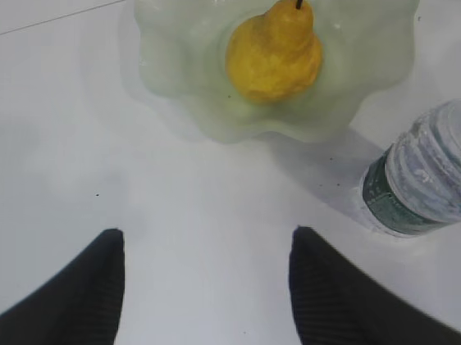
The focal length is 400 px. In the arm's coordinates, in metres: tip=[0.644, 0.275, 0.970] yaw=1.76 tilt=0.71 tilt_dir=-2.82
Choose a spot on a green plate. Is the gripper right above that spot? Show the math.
Green plate: pixel (175, 65)
Going straight down, the gripper lands at: (231, 278)
Gap right in the picture ≈ -0.044 m
Gap up in the picture ≈ 0.172 m
Picture right, in the arm's axes = (cos(yaw), sin(yaw)) = (cos(1.76), sin(1.76)) = (-0.188, 0.982)
Picture up, in the arm's axes = (-sin(yaw), cos(yaw)) = (-0.982, -0.188)
Move = gap right · picture right + gap up · picture up = -0.044 · (-0.188, 0.982) + 0.172 · (-0.982, -0.188) = (-0.161, -0.076) m
Goal = tip + move = (0.644, 0.275) + (-0.161, -0.076) = (0.483, 0.199) m
Length of the move = √((-0.161)² + (-0.076)²) = 0.178 m
Lined up (within 0.02 m)? 0.178 ≥ 0.02, so no
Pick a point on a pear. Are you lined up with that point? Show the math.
Pear: pixel (274, 50)
Going straight down, the gripper lands at: (231, 278)
Gap right in the picture ≈ 0.034 m
Gap up in the picture ≈ 0.153 m
Picture right, in the arm's axes = (cos(yaw), sin(yaw)) = (cos(1.76), sin(1.76)) = (-0.188, 0.982)
Picture up, in the arm's axes = (-sin(yaw), cos(yaw)) = (-0.982, -0.188)
Move = gap right · picture right + gap up · picture up = 0.034 · (-0.188, 0.982) + 0.153 · (-0.982, -0.188) = (-0.157, 0.005) m
Goal = tip + move = (0.644, 0.275) + (-0.157, 0.005) = (0.487, 0.280) m
Length of the move = √((-0.157)² + 0.005²) = 0.157 m
Lined up (within 0.02 m)? 0.157 ≥ 0.02, so no
